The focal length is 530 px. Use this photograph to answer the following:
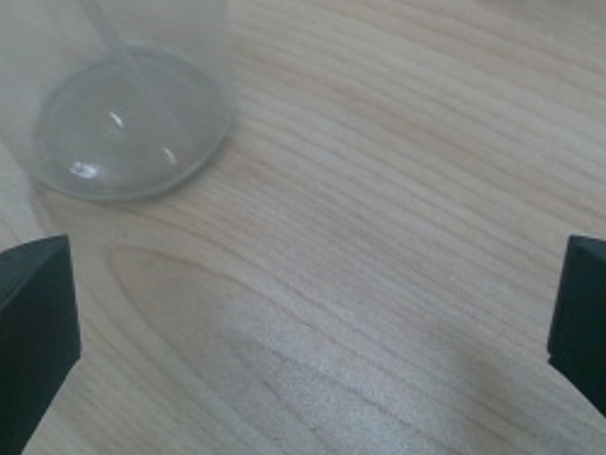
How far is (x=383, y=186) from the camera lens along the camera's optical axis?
14.2 centimetres

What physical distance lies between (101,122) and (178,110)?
0.059 feet

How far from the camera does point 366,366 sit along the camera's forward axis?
11.9cm

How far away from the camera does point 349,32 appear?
0.551ft

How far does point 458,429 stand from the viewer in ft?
0.375

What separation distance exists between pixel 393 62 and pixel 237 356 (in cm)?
10.0

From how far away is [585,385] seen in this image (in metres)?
0.086

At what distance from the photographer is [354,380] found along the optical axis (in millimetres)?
118

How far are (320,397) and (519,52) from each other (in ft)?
0.399

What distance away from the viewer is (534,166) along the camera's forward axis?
147mm

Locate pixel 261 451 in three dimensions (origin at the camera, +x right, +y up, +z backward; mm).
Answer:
(-9, -47, -110)

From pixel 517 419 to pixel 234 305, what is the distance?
0.066 metres

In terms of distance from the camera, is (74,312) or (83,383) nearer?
(74,312)

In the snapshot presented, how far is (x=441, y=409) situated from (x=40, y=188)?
0.114 metres

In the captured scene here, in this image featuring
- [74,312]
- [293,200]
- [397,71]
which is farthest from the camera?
[397,71]

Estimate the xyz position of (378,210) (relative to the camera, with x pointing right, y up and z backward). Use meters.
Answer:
(0.019, 0.004, -0.138)

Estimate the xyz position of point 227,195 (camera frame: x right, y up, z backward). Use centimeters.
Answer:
(-2.0, 0.8, -13.8)

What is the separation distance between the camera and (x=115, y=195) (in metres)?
0.131

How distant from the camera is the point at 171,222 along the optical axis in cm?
13.4

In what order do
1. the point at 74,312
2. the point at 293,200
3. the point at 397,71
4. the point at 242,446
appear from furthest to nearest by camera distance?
1. the point at 397,71
2. the point at 293,200
3. the point at 242,446
4. the point at 74,312

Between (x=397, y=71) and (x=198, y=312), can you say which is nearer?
(x=198, y=312)

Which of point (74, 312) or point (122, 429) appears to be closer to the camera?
point (74, 312)
